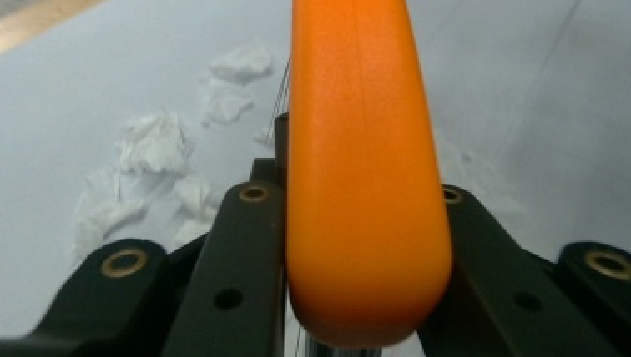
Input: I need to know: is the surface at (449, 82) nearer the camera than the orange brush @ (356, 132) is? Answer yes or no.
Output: No.
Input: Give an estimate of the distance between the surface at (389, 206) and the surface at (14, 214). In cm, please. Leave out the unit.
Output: 24.9
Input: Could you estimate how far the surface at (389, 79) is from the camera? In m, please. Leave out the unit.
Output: 0.077
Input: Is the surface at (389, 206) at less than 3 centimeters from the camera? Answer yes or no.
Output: No.
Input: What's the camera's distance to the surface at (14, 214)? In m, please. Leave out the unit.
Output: 0.214
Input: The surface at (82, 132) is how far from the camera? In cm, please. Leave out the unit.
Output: 25.2
